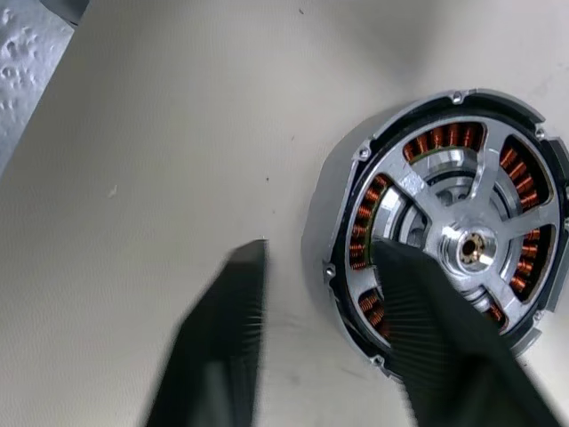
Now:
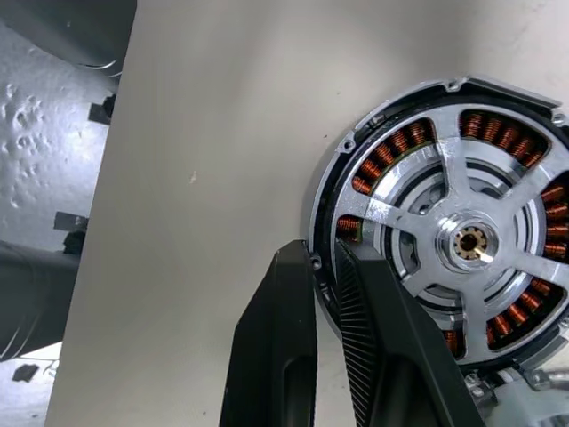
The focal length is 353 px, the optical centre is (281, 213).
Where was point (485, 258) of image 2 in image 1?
moved
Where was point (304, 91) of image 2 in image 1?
[256, 112]
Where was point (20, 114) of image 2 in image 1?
[12, 43]
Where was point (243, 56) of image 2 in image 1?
[197, 59]
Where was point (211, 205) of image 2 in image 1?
[125, 208]
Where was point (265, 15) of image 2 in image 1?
[233, 22]
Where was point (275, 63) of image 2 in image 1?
[231, 75]
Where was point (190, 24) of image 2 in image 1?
[147, 9]
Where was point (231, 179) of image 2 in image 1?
[153, 186]
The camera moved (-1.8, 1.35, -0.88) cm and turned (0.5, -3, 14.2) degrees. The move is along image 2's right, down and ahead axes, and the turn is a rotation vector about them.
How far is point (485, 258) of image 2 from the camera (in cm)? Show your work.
Match in image 1: it moved, so can't triangulate
Depth by eye ≈ 10.6 cm
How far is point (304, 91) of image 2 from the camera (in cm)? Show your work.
Match in image 1: (256, 112)
Lens distortion: small
Corrected for the turn = (256, 112) rotated by (-0.5, 3, -14.2) degrees = (251, 123)
Shift in x = 251 - 304 = -53 px
Pixels from centre = 251 - 281 = -30 px
Depth = (focal length * move right - pixels from centre * move ahead) / shift = (353 * (-1.8) - (-30) * (-0.88)) / (-53) = (-635.4 - 26.4) / (-53) = -661.8 / (-53) = 12.5 cm
